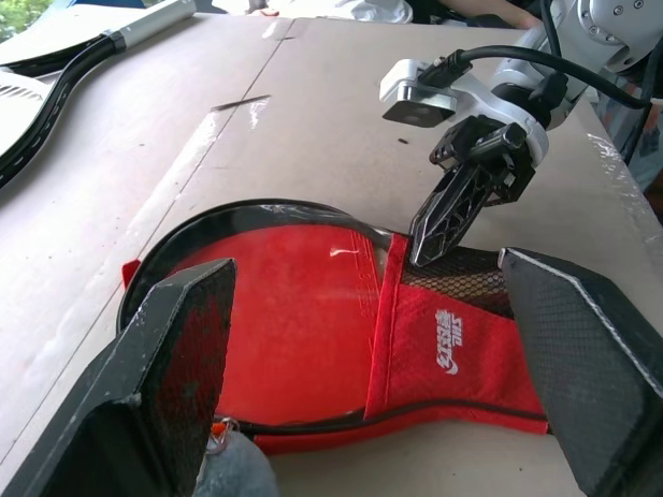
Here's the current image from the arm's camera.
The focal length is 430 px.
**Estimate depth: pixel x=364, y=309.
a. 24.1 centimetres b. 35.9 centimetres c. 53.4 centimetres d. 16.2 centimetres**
a

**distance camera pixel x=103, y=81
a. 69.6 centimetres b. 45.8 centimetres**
b

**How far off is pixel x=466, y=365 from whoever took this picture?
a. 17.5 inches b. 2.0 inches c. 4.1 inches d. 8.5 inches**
d

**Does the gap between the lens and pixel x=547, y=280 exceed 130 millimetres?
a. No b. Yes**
a

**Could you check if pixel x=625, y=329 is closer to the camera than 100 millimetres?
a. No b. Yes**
b

